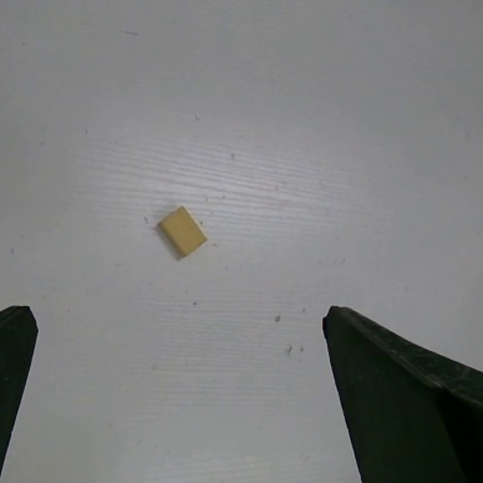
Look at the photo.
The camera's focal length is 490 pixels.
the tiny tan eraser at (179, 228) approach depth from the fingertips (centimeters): 16.7
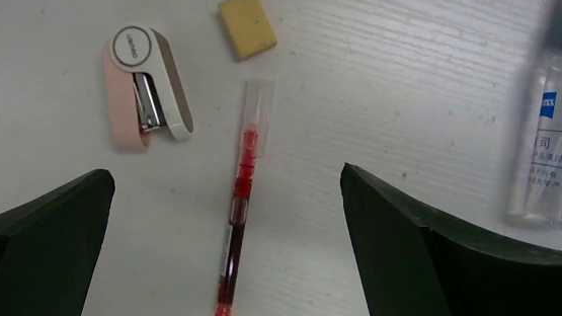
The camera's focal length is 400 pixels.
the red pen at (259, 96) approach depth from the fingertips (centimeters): 7.5
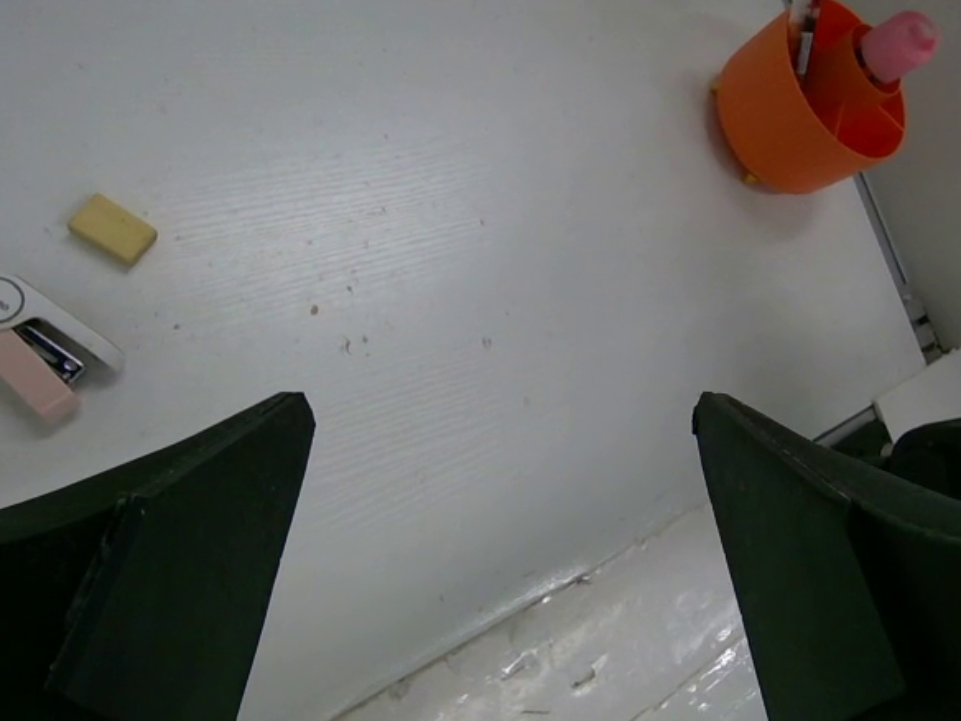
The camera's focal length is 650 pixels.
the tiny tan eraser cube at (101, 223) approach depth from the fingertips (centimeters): 15.8
